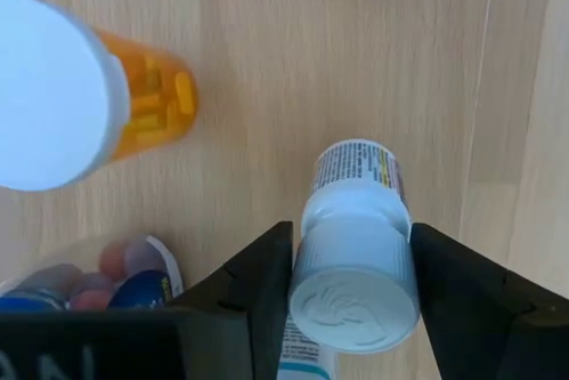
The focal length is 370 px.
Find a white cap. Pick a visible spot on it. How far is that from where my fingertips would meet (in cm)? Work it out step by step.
Where the fingertips would meet: pixel (356, 242), depth ≈ 11.0 cm
White cap: pixel (34, 95), depth ≈ 8.7 cm
Ahead = object depth - fingertip depth = 8.7 - 11.0 = -2.3 cm
Right of the fingertips ≈ -7.9 cm
Down from the fingertips ≈ -3.9 cm
Total distance = √(ahead² + right² + down²) = √((-2.3)² + (-7.9)² + (-3.9)²) = 9.1 cm
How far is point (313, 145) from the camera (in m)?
0.156
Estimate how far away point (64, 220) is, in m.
0.168
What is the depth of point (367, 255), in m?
0.090
